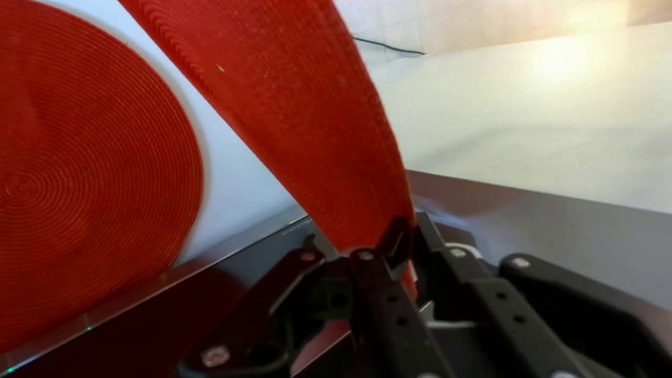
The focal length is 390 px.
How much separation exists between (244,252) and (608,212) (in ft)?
1.29

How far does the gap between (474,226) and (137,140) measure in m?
0.40

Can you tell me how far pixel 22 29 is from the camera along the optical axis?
37.7 centimetres

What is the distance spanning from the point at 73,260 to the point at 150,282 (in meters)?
0.09

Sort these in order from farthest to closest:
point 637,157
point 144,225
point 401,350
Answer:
point 144,225 → point 637,157 → point 401,350

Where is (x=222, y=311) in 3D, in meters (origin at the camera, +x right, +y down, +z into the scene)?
(-0.120, 0.124, 0.399)

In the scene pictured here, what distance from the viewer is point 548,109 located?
1.784 ft

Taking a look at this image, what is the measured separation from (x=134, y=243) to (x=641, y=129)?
0.59 m

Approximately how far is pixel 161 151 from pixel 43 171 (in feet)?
0.39

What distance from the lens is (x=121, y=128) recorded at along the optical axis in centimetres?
44.3

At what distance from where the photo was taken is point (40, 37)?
0.39m

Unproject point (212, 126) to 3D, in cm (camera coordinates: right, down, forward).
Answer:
(-16.6, -8.6, 50.9)

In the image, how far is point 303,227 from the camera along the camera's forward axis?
52.9cm

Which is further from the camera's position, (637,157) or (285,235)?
(285,235)

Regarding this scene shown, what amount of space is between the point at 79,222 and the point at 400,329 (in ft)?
1.51

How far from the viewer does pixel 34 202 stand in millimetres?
403

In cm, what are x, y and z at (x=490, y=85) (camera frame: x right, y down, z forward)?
(29.2, -20.2, 74.0)

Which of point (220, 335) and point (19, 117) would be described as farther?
point (19, 117)

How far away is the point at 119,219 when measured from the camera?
457mm

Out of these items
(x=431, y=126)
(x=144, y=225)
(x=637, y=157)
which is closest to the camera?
(x=637, y=157)

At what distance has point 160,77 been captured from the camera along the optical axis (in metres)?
0.46

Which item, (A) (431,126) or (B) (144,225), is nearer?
(B) (144,225)

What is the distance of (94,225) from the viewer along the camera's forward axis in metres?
0.44
